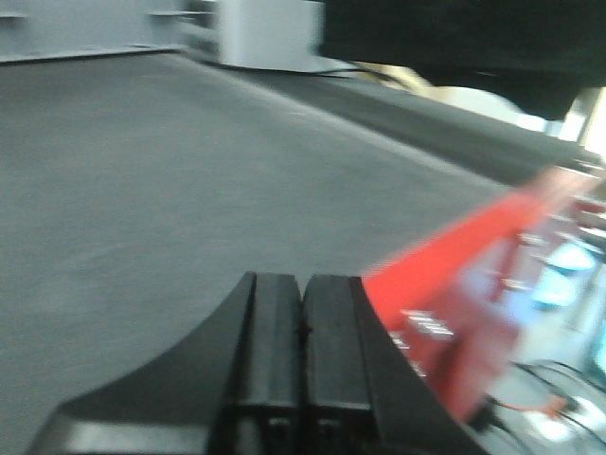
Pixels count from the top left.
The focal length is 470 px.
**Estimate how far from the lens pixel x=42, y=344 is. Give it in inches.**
Approximately 10 inches.

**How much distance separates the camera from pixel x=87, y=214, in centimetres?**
Approximately 40 centimetres.

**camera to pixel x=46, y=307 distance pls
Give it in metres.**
I'd estimate 0.29 metres.

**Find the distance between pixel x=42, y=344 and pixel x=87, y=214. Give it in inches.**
Approximately 6 inches.

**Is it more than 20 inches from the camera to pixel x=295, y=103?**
yes

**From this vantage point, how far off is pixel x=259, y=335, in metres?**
0.10 metres from the camera.

